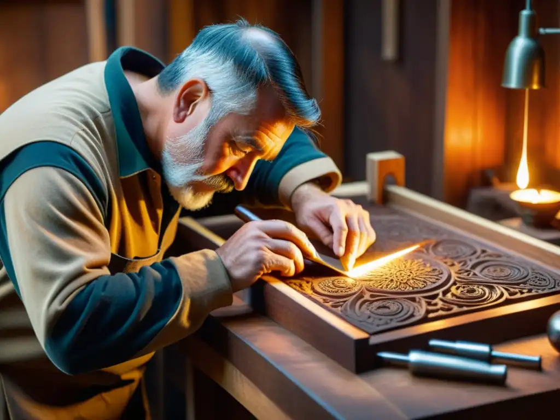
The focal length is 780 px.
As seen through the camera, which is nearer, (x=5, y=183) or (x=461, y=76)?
(x=5, y=183)

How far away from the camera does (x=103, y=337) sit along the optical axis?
141cm

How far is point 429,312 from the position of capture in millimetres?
1509

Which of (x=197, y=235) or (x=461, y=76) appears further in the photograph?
(x=461, y=76)

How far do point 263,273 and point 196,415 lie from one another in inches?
19.6

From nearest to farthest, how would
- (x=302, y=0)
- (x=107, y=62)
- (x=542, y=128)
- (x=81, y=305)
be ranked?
(x=81, y=305), (x=107, y=62), (x=542, y=128), (x=302, y=0)

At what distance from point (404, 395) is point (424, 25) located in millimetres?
1775

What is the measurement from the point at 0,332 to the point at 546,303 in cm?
112

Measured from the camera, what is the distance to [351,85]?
325 cm

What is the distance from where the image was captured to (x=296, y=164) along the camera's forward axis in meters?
2.11

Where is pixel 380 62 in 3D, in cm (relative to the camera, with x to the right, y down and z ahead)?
(39, -57, 304)

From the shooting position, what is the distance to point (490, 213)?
8.64ft

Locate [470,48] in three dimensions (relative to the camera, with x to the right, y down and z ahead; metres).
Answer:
(0.63, -0.54, 2.62)

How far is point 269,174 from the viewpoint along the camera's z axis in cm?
213

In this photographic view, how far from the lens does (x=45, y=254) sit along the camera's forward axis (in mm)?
1393

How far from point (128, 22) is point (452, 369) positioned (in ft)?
6.91

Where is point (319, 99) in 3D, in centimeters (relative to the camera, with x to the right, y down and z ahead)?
(16, -46, 328)

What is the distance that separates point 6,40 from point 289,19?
111cm

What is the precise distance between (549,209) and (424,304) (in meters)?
0.82

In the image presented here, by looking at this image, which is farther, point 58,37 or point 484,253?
point 58,37

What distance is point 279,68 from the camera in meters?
1.58

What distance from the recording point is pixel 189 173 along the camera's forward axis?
1.71 m

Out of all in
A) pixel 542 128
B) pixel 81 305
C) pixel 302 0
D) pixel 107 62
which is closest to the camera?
pixel 81 305
